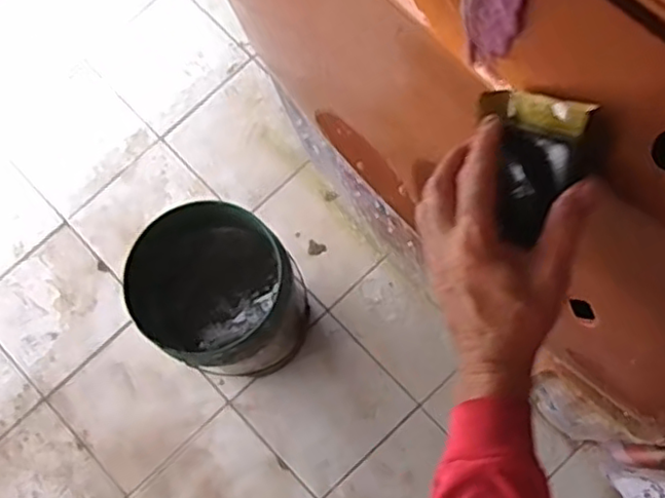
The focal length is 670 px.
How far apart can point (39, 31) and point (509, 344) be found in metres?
1.792

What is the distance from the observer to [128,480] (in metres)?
1.454

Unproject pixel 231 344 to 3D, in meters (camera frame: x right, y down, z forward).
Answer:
(-0.175, 0.179, 1.223)

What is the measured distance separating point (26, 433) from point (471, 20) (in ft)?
4.599

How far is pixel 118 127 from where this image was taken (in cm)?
177.2

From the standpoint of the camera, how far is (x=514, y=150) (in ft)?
1.595

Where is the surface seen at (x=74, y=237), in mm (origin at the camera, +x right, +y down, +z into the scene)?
(-588, -9, 1674)

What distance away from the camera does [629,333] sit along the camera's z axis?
21.85 inches

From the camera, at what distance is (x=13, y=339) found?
5.269 feet

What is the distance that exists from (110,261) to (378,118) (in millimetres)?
976

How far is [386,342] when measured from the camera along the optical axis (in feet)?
4.819

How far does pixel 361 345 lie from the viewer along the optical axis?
4.806 feet

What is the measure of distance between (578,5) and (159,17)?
60.96 inches

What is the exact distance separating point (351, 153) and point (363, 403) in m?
0.752

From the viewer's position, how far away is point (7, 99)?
72.45 inches

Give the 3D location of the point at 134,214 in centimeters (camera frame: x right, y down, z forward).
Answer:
(-45.4, -6.5, 168.4)

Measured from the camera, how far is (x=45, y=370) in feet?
5.162
